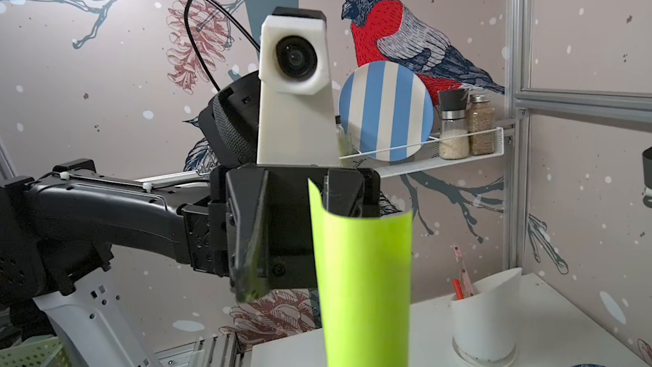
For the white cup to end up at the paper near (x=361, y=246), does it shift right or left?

left

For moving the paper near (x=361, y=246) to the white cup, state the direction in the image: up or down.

down

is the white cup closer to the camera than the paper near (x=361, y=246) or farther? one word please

farther

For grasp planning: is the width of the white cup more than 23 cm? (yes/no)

no

